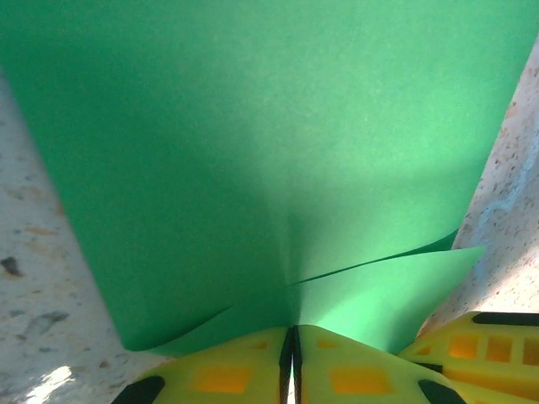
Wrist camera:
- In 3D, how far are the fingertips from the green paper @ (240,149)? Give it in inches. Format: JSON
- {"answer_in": 2.3}
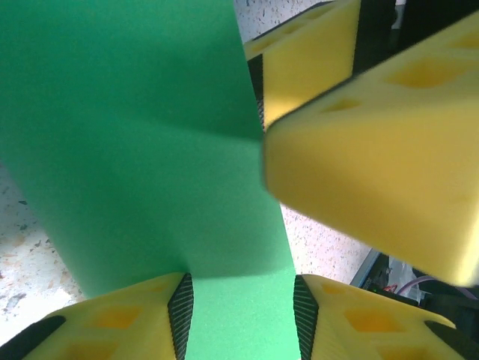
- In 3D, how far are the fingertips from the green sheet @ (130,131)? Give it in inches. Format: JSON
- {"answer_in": 2.3}
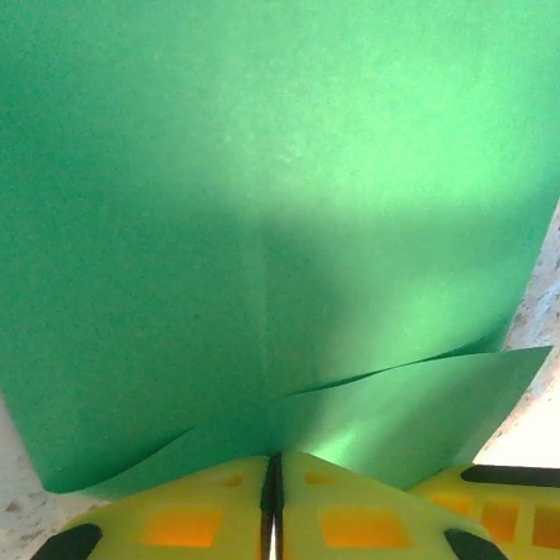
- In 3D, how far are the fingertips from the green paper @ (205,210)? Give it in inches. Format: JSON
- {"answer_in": 2.2}
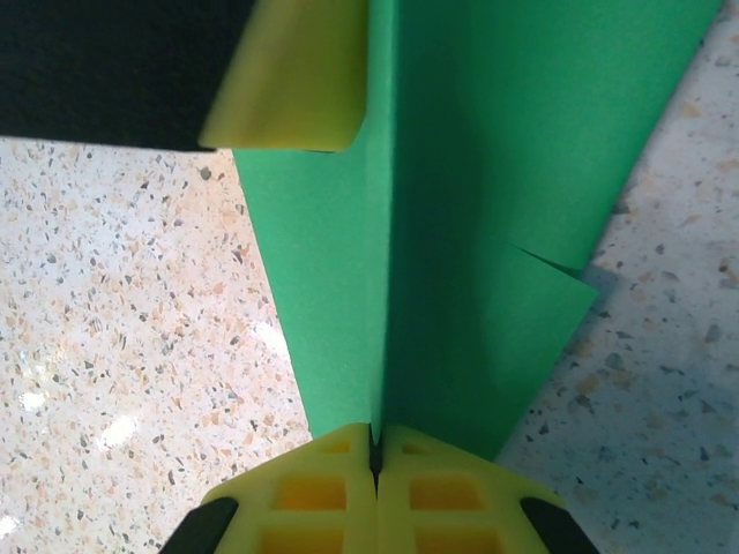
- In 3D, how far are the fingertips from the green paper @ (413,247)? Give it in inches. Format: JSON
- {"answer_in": 1.7}
